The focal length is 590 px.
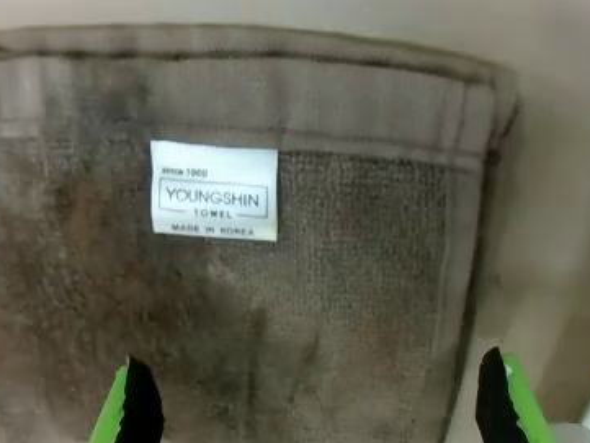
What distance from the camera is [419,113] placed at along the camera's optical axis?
0.124 meters

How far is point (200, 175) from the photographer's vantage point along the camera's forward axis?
0.136 meters

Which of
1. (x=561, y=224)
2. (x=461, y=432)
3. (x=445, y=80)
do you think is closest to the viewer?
(x=445, y=80)

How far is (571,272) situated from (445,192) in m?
0.048

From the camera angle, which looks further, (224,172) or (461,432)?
(461,432)

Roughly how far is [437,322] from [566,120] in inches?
2.35

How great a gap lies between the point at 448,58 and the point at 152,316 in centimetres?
10.1

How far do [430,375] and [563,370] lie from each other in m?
0.042

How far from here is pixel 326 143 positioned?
0.422 feet

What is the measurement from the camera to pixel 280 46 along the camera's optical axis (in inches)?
5.25

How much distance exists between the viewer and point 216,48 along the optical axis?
0.135 meters

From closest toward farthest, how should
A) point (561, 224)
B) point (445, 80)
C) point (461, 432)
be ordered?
point (445, 80)
point (561, 224)
point (461, 432)

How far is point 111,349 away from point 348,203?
3.30 inches

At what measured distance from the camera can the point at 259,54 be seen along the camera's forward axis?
13.1cm

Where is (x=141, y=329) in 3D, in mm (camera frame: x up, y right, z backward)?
(-30, -43, -161)

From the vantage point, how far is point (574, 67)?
12.8 centimetres

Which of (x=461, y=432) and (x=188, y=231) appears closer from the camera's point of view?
(x=188, y=231)

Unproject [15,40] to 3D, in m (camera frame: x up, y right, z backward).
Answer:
(0.048, -0.075, -0.143)

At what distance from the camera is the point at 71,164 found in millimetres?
142

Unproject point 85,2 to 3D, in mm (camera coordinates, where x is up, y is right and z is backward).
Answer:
(56, -54, -140)

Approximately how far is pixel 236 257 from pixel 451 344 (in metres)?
0.060

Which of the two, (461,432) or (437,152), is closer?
(437,152)

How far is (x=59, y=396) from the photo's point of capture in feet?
0.584
